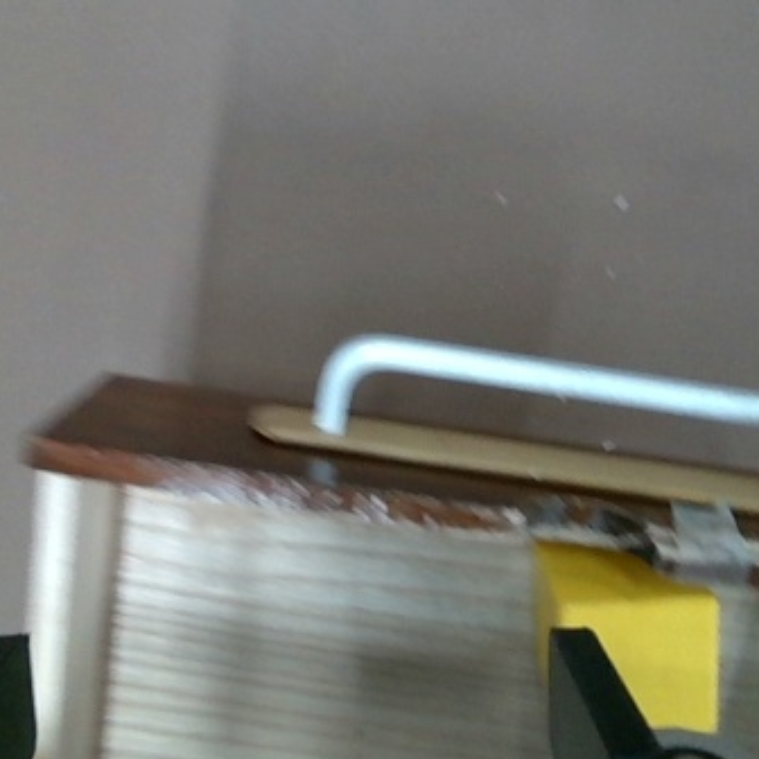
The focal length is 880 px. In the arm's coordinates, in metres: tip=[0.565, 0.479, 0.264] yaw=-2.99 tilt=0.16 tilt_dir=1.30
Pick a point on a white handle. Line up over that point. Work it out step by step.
White handle: pixel (373, 353)
Spot straight below the gripper: (330, 456)
Gap right in the image ≈ 0.012 m
Gap up in the image ≈ 0.024 m
Image right, in the arm's axes = (cos(yaw), sin(yaw)) = (cos(-2.99), sin(-2.99)) = (-0.989, -0.151)
Image up, in the arm's axes = (-sin(yaw), cos(yaw)) = (0.151, -0.989)
Move = gap right * image right + gap up * image up = 0.012 * (-0.989, -0.151) + 0.024 * (0.151, -0.989) = (-0.008, -0.026) m
New position = tip + move = (0.565, 0.479) + (-0.008, -0.026) = (0.557, 0.453) m
Length of the move = sqrt((-0.008)^2 + (-0.026)^2) = 0.027 m
Lined up to begin with (within 0.02 m)? 0.027 >= 0.02, so no
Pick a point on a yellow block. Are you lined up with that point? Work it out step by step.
Yellow block: pixel (653, 624)
Spot straight below the gripper: (330, 456)
Gap right in the image ≈ 0.095 m
Gap up in the image ≈ -0.052 m
Image right, in the arm's axes = (cos(yaw), sin(yaw)) = (cos(-2.99), sin(-2.99)) = (-0.989, -0.151)
Image up, in the arm's axes = (-sin(yaw), cos(yaw)) = (0.151, -0.989)
Move = gap right * image right + gap up * image up = 0.095 * (-0.989, -0.151) + (-0.052) * (0.151, -0.989) = (-0.102, 0.037) m
New position = tip + move = (0.565, 0.479) + (-0.102, 0.037) = (0.463, 0.516) m
Length of the move = sqrt((-0.102)^2 + 0.037^2) = 0.109 m
Lined up (within 0.02 m)? 0.109 >= 0.02, so no
